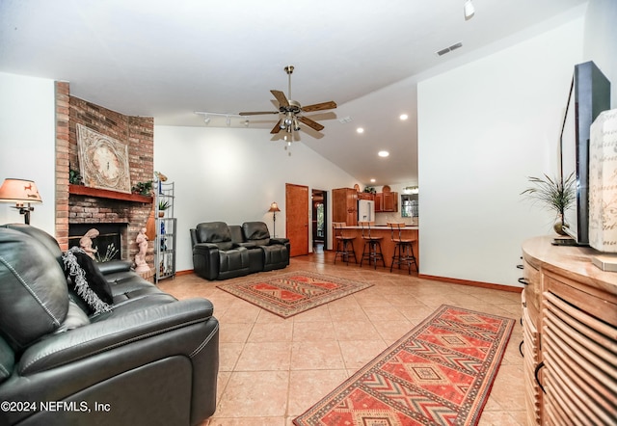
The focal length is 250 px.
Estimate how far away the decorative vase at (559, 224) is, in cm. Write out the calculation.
Opposite edges: (557, 214), (563, 235)
Physical span ~ 17.5 cm
Span in pixels = sqrt((563 - 557)**2 + (235 - 214)**2) = 22 px
Depth = focal length * physical span / span in pixels = 250 * 17.5 / 22 = 198.9 cm
